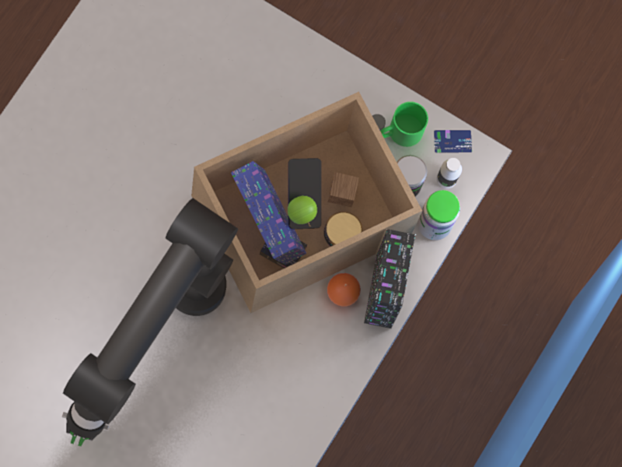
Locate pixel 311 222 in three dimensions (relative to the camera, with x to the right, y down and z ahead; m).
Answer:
(0.001, -0.025, 4.899)

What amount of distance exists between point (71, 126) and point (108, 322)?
461 millimetres

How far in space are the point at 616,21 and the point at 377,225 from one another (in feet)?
4.96

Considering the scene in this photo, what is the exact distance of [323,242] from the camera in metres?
5.03

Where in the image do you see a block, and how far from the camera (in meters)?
(343, 189), 5.006 meters

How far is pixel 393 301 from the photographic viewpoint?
4789 mm

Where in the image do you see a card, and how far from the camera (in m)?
(452, 141), 5.118 m

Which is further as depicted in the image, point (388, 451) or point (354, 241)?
point (388, 451)

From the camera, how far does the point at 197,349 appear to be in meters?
4.94

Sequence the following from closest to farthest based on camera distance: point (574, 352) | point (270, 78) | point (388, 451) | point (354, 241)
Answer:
1. point (574, 352)
2. point (354, 241)
3. point (270, 78)
4. point (388, 451)

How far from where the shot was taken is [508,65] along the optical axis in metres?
5.99

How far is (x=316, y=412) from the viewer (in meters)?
4.92

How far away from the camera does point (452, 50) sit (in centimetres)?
599.4

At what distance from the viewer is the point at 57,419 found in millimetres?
4875

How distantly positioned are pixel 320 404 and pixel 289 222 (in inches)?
16.04

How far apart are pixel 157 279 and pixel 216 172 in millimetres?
453

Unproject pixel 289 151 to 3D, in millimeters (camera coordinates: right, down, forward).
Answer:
(-48, -184, 5030)

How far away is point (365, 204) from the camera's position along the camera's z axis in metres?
5.06

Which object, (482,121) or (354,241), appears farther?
(482,121)
